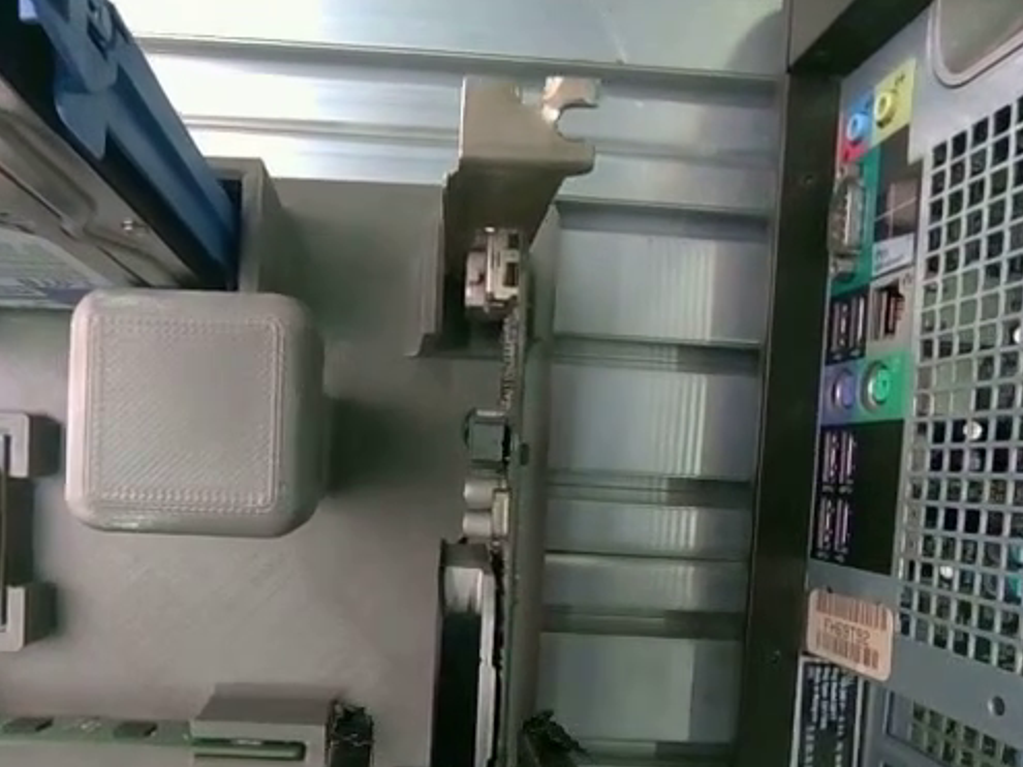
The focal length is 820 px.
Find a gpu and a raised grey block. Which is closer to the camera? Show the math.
Gpu: at (466, 608), depth ~ 16.3 cm
Raised grey block: at (193, 412), depth ~ 9.4 cm
Depths: 9.4 < 16.3
Answer: raised grey block
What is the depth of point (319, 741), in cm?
21.3
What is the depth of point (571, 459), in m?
0.243
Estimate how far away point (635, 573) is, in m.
0.244
